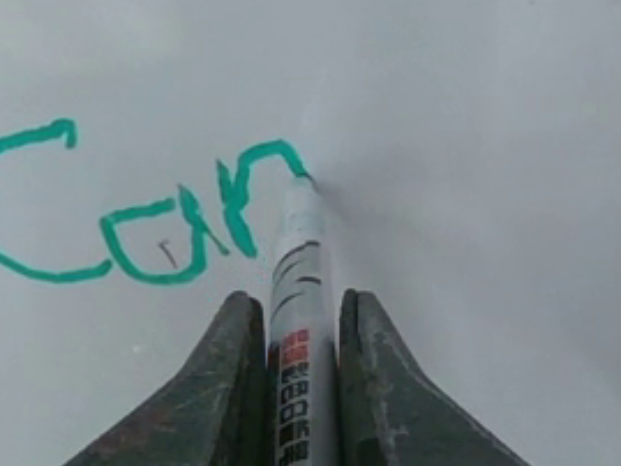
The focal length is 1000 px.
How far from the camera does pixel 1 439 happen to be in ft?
0.812

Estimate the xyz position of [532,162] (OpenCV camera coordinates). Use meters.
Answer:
(0.044, -0.014, 0.195)

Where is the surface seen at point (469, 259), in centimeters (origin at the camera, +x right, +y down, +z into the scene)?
(3.3, 0.5, 20.8)

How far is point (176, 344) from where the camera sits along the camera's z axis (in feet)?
0.744

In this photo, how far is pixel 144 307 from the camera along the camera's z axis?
222 millimetres

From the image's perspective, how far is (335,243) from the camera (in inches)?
8.22

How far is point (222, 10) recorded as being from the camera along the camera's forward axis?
0.606 ft

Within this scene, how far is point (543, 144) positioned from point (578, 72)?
0.016m

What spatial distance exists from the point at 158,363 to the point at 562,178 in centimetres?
10.0

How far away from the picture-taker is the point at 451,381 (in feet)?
0.738

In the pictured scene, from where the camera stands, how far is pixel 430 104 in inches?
7.51

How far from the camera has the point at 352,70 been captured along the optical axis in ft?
0.619

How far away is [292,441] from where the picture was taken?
11.0 centimetres

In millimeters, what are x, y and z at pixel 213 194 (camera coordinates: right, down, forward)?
(-20, -8, 206)

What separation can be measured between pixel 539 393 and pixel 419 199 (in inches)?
2.21

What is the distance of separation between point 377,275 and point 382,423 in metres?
0.119

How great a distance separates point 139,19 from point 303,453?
107 millimetres

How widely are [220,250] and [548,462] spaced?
3.63 inches
